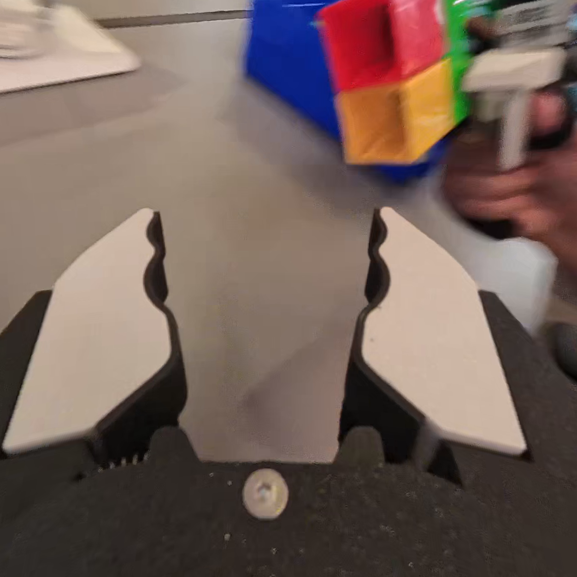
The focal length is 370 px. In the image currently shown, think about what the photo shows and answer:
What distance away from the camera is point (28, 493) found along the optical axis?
5.6 centimetres

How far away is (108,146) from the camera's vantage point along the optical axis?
30.5 centimetres

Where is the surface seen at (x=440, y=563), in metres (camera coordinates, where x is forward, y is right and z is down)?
(0.049, 0.017, 0.031)

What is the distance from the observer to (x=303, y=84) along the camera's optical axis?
42.0 cm

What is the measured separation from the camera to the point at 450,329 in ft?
0.27

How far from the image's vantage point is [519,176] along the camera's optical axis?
247 millimetres

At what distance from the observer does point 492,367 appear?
75 millimetres

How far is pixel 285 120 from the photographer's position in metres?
0.43

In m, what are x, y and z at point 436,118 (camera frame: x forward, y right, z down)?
(0.153, 0.064, -0.075)

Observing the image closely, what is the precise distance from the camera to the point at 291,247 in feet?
1.04

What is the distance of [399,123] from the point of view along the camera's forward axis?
0.15 meters
